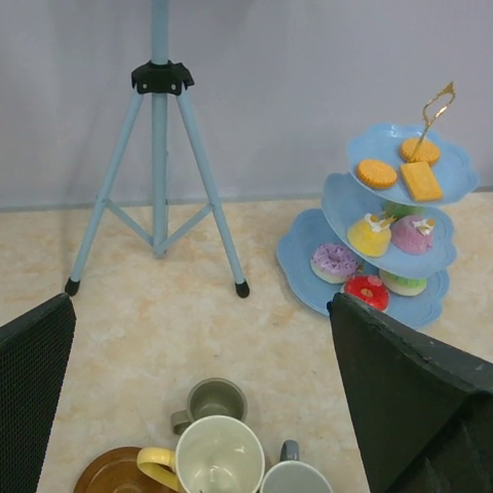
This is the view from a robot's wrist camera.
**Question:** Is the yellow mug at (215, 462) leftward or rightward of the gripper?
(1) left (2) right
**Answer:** 2

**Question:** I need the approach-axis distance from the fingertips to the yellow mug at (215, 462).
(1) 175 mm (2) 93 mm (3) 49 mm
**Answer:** 3

